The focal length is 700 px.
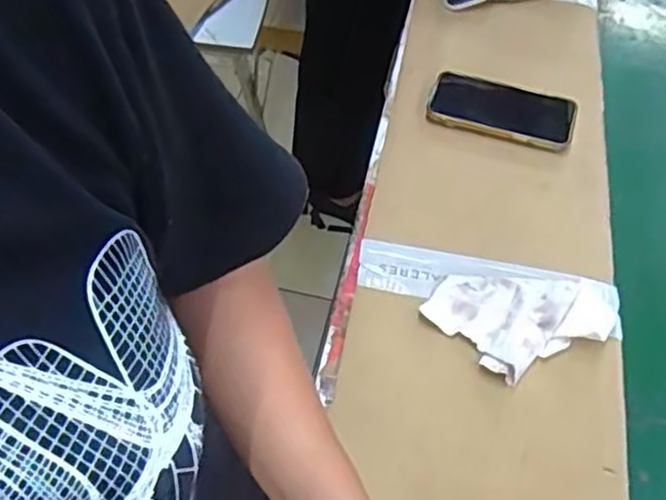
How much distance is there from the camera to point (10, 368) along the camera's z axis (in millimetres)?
226

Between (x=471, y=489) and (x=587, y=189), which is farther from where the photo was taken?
(x=587, y=189)

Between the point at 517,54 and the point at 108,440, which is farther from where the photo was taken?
the point at 517,54

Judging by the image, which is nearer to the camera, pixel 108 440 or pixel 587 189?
pixel 108 440

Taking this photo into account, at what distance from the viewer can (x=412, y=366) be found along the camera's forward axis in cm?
62.0

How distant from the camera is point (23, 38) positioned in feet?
0.699

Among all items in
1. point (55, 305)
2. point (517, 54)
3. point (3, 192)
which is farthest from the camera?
point (517, 54)

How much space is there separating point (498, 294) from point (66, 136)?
0.497m

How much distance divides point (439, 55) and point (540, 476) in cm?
51.6

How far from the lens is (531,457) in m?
0.577

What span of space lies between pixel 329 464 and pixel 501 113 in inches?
21.24

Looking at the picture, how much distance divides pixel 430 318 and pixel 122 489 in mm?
432

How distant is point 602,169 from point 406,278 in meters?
0.258

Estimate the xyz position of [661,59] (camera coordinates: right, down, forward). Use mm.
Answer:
(447, -259, 961)

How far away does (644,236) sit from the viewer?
775 mm

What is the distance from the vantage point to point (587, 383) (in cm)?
61.7

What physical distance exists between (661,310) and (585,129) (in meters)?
0.215

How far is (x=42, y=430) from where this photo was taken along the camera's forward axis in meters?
0.231

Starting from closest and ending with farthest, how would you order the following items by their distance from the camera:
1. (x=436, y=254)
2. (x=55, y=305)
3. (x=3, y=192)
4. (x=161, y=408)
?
(x=3, y=192) → (x=55, y=305) → (x=161, y=408) → (x=436, y=254)

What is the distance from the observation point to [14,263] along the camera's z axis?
0.720ft

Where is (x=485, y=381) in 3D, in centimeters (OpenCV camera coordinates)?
(13.3, 11.4, 61.2)

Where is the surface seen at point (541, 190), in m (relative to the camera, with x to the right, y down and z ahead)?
(0.223, -0.063, 0.755)

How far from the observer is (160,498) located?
0.262m
